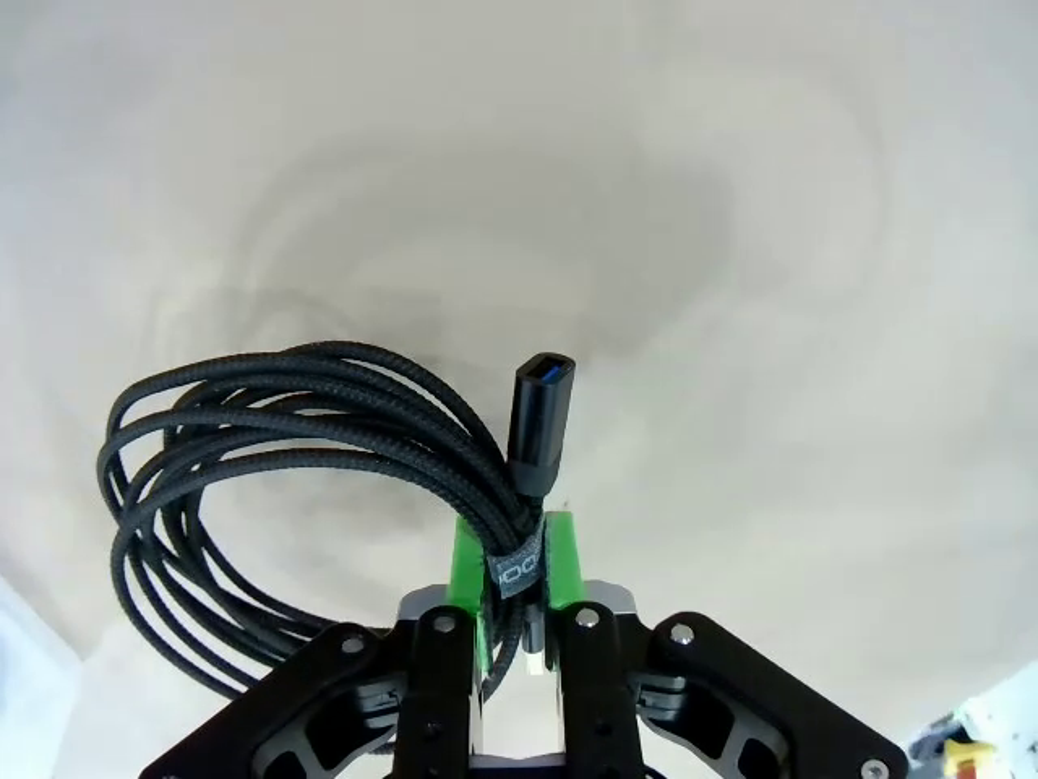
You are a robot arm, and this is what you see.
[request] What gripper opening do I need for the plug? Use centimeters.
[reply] 1.2
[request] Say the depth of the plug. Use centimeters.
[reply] 12.6
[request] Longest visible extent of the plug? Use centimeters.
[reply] 3.3
